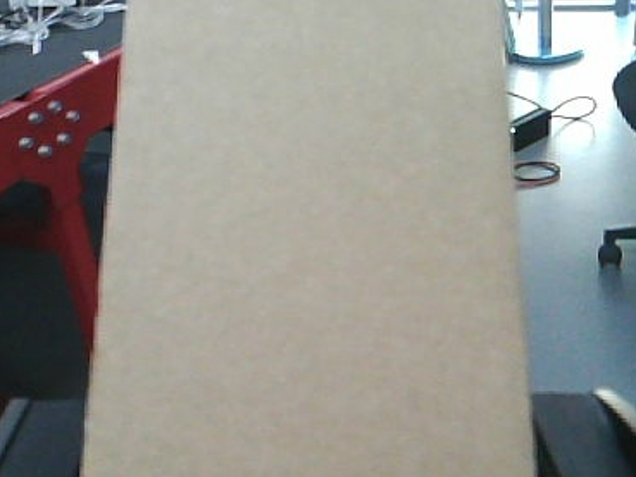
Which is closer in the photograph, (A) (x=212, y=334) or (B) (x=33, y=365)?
(A) (x=212, y=334)

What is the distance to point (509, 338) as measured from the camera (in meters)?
0.09

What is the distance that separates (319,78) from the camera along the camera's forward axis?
96 mm

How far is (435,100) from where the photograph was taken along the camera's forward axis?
0.10 metres

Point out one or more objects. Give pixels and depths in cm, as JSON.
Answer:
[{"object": "box", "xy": [311, 179], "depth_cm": 9.2}]

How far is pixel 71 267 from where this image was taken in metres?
1.29

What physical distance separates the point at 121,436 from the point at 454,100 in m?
0.05

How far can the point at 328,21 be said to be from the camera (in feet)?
0.32

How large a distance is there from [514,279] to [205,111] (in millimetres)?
38

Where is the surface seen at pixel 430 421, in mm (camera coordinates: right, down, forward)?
(11, 18, 86)

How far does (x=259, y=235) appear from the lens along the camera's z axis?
90 millimetres

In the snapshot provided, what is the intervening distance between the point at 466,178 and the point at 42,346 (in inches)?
80.31

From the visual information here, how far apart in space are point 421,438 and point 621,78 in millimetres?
2044

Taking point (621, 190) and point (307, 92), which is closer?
point (307, 92)

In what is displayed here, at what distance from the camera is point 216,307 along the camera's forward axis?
0.290ft

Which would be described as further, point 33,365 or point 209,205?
point 33,365

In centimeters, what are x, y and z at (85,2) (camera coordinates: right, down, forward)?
(-45.4, -46.2, 165.6)

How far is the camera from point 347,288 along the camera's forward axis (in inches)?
3.51
